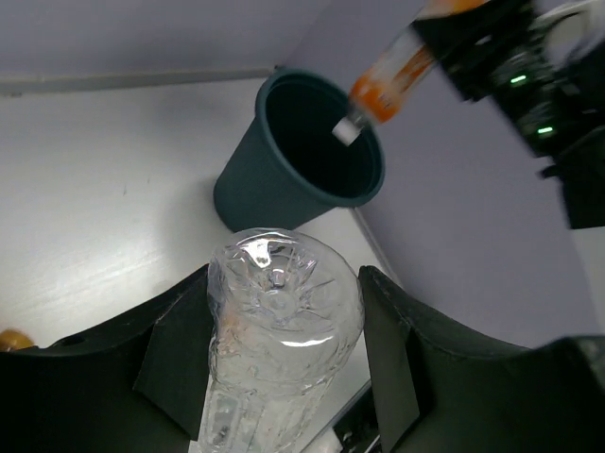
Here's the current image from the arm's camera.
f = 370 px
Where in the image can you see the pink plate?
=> Pink plate not found
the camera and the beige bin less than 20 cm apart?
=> Not found
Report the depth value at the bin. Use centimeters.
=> 49.6
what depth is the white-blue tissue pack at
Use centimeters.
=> White-blue tissue pack not found
